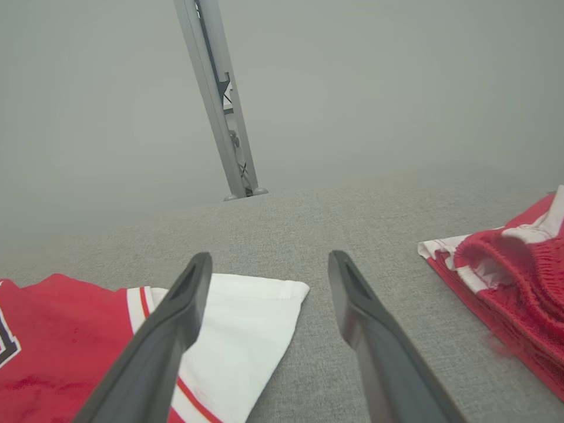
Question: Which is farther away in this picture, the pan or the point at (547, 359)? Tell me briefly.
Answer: No pan in view, so I can't say.

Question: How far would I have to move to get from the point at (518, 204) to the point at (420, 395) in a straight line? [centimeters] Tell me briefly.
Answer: Around 32.9 centimetres, point to point.

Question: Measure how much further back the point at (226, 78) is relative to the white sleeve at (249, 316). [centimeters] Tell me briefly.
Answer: 38.4 centimetres behind.

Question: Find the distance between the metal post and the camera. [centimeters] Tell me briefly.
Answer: It's 61.5 centimetres away.

